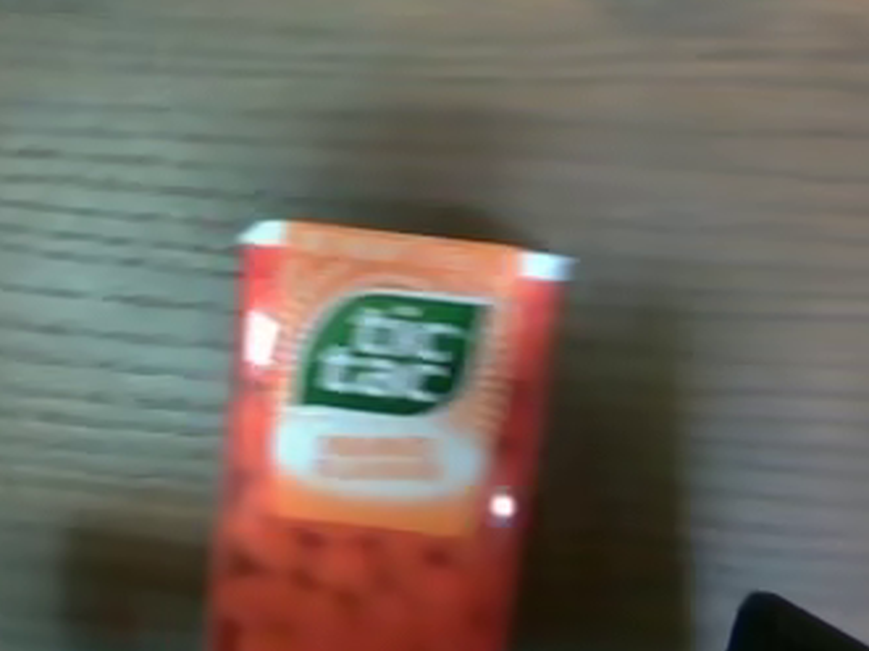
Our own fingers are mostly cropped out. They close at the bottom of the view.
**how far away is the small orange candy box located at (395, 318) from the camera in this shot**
10 cm

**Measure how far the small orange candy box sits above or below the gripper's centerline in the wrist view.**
3 cm up

